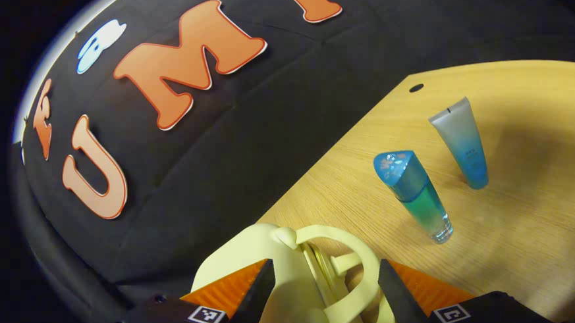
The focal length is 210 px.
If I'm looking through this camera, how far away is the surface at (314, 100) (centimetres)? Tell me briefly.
About 62.8 centimetres from the camera.
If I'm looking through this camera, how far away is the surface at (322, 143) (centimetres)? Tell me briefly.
About 67.8 centimetres from the camera.
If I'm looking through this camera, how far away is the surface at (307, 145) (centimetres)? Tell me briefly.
About 66.7 centimetres from the camera.
